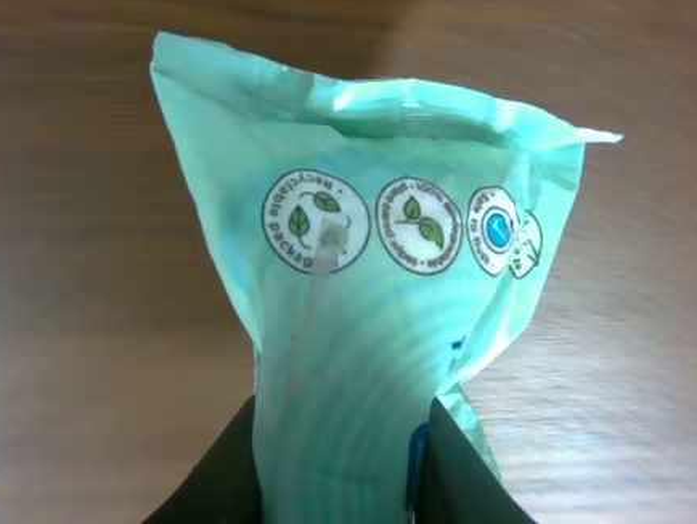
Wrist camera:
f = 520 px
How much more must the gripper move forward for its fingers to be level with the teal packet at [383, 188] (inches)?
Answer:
about 0.5 inches
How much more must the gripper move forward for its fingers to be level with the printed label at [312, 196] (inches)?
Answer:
about 0.3 inches
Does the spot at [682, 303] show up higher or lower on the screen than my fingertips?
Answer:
higher
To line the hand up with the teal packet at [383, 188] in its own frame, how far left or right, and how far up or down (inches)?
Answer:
0.3 inches right and 1.6 inches up
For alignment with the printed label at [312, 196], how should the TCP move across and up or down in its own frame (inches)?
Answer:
0.2 inches left and 1.6 inches up
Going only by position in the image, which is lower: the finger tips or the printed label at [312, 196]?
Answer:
the finger tips
